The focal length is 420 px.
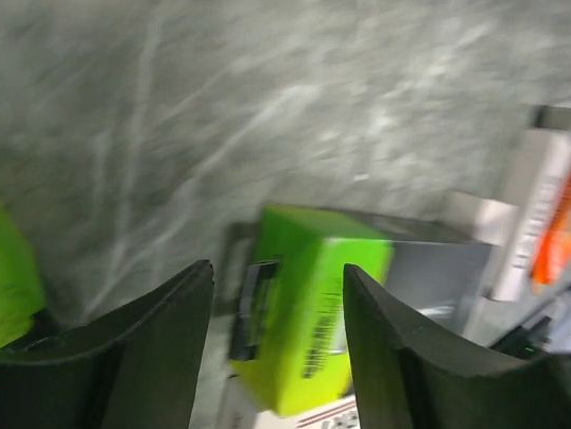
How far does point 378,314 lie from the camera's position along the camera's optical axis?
9.5 centimetres

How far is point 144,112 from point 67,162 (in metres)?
0.04

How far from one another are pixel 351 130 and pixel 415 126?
0.06 m

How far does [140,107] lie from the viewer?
0.566ft

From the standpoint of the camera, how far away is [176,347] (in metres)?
0.10

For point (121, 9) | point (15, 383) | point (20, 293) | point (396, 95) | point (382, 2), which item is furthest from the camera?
point (396, 95)

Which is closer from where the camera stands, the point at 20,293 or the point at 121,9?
the point at 20,293

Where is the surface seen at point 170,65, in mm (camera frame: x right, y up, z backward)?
(-48, 62, -175)

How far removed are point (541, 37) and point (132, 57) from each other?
1.197 feet

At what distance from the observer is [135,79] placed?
0.17m

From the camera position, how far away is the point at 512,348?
552 mm

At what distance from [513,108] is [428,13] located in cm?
15.9

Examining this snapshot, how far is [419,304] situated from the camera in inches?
10.06

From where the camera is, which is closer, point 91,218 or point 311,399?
point 91,218

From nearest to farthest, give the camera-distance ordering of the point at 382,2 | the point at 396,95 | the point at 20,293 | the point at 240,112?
the point at 20,293, the point at 240,112, the point at 382,2, the point at 396,95

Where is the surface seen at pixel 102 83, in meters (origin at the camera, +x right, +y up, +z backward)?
(-0.070, 0.050, -0.161)

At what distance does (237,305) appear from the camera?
23.6 centimetres

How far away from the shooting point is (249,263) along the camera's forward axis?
0.23m

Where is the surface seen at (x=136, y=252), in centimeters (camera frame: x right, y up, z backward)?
(-6.8, -1.7, -18.9)

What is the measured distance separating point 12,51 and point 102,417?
5.17 inches

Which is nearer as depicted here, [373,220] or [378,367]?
[378,367]

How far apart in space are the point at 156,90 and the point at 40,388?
0.15 metres

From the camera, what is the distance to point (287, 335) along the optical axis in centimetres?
19.8
